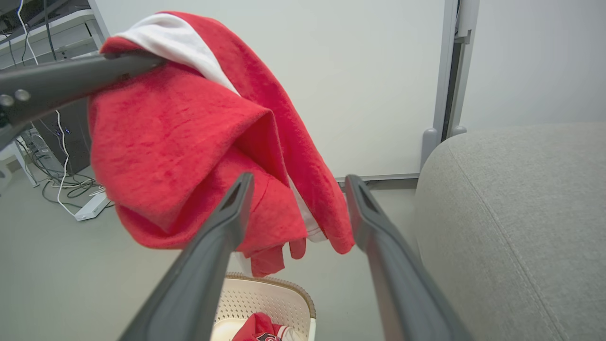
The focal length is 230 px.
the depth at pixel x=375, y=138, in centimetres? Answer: 73.3 centimetres
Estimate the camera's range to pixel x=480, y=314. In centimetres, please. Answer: 22.8 centimetres
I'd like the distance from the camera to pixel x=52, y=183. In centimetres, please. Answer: 152.6 centimetres
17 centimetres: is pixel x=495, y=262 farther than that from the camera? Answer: Yes
